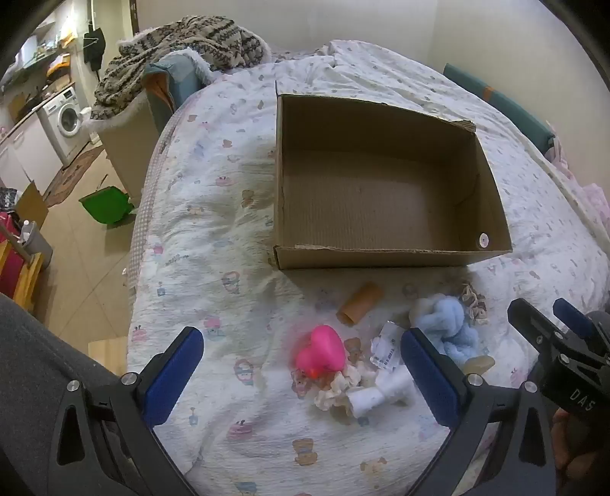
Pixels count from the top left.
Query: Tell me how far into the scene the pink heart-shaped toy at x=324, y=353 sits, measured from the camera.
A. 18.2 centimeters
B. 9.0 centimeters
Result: A
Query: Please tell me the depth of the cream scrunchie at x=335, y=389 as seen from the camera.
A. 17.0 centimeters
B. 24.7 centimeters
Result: A
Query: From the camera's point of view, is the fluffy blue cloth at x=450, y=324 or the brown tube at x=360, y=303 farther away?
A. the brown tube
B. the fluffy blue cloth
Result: A
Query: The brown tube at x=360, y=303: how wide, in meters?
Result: 0.026 meters
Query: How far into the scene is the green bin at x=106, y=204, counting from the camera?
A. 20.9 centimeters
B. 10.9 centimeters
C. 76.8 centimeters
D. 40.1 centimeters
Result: C
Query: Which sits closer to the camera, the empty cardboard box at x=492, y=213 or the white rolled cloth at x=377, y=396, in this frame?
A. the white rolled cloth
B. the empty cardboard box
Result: A
